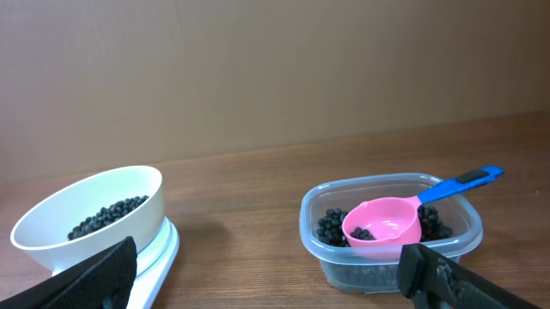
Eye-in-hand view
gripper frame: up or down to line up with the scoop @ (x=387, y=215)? Down
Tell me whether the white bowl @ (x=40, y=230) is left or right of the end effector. Left
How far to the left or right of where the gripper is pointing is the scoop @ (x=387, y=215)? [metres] Right: 0.118 metres
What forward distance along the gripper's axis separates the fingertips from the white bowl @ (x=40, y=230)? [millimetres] 195 millimetres
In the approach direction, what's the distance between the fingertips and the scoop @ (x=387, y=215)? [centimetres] 16.5 centimetres
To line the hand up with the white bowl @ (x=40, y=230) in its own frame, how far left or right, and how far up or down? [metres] Left: 0.285 metres, down: 0.155 metres
